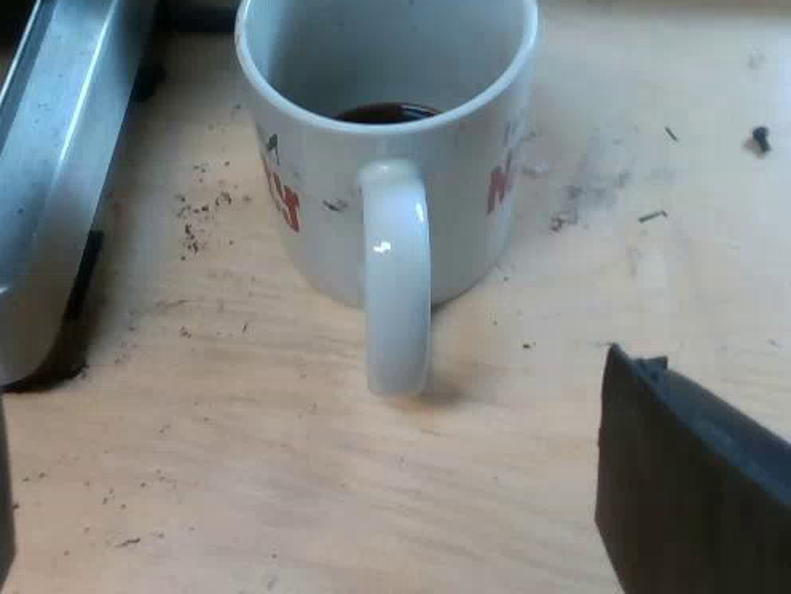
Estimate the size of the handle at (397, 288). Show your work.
Real size: about 6.5 cm
Edges: (392, 160), (402, 392)
Apparent size = sqrt((402 - 392)^2 + (392 - 160)^2) = 232 px
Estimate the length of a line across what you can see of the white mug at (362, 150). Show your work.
Real size: about 7.7 cm
Edges: (259, 136), (515, 171)
Apparent size = sqrt((515 - 259)^2 + (171 - 136)^2) = 258 px
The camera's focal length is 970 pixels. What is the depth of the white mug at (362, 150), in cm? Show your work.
Depth = focal length * real size / apparent size = 970 * 7.7 / 258 = 28.9 cm
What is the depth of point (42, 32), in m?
0.334
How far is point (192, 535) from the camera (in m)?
0.288
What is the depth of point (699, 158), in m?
0.344
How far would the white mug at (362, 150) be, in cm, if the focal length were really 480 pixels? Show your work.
Depth = focal length * real size / apparent size = 480 * 7.7 / 258 = 14.3 cm
